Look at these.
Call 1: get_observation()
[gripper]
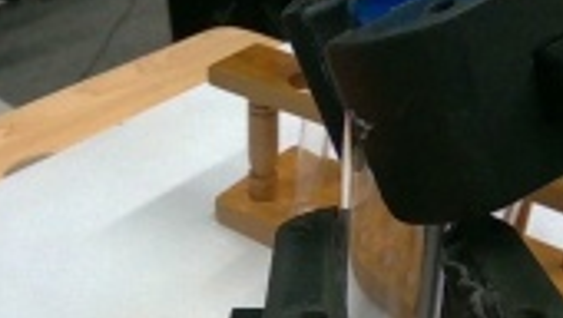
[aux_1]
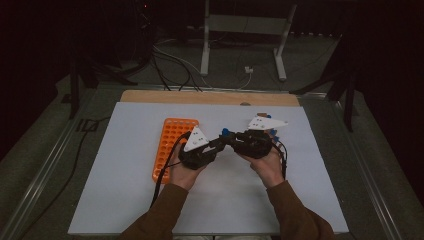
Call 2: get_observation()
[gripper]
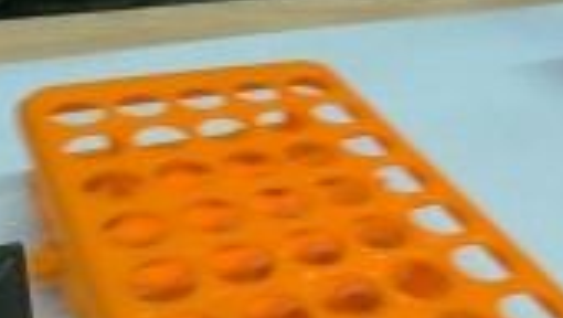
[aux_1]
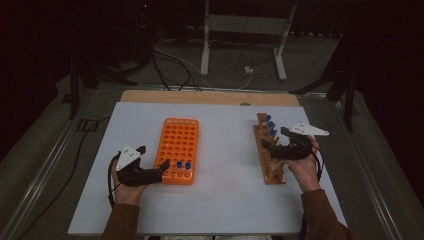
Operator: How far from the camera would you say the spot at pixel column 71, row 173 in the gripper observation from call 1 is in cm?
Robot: About 40.5 cm
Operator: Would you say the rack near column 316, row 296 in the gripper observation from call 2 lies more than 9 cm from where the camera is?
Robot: Yes
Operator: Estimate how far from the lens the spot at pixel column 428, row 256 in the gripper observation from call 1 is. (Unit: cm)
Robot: About 7.8 cm
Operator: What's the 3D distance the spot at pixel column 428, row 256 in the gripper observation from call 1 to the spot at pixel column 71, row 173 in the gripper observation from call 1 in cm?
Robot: About 35.3 cm
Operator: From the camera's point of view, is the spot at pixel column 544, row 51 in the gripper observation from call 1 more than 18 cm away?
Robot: No
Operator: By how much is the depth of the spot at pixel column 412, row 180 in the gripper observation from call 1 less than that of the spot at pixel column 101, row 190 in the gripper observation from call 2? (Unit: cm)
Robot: 14.9 cm
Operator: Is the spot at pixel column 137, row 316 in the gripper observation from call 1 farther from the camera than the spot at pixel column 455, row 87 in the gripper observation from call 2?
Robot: No
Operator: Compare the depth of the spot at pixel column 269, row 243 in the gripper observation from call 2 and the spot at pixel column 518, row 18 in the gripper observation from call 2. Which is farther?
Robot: The spot at pixel column 518, row 18 in the gripper observation from call 2
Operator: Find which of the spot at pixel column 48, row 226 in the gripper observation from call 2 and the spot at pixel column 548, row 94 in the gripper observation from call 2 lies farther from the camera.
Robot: The spot at pixel column 548, row 94 in the gripper observation from call 2
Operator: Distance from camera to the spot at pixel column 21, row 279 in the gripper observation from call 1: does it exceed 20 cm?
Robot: Yes
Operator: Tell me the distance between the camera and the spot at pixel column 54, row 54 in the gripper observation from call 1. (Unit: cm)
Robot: About 204.7 cm
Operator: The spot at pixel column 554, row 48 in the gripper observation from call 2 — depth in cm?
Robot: About 47.9 cm
